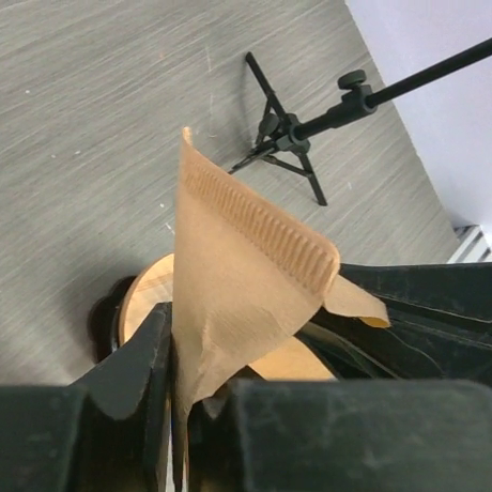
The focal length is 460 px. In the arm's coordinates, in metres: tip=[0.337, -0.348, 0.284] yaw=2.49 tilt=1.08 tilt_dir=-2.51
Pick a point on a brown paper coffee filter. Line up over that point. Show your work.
Brown paper coffee filter: pixel (258, 278)
Where the gripper would land: (30, 320)
Gap right in the image ~ -0.014 m, after correcting for the viewing angle (in raw pixels, the point is right of the landing spot)
Gap up in the image ~ 0.005 m
Image right, in the arm's axes = (cos(yaw), sin(yaw)) = (cos(2.49), sin(2.49)) = (-0.795, 0.606)
Image up, in the arm's axes = (-sin(yaw), cos(yaw)) = (-0.606, -0.795)
Move = gap right * image right + gap up * image up = -0.014 * (-0.795, 0.606) + 0.005 * (-0.606, -0.795) = (0.008, -0.012) m
New position = tip + move = (0.337, -0.348) + (0.008, -0.012) = (0.345, -0.360) m
Distance to move = sqrt(0.008**2 + (-0.012)**2) = 0.014 m
Lined up already (within 0.02 m)? 0.014 < 0.02, so yes
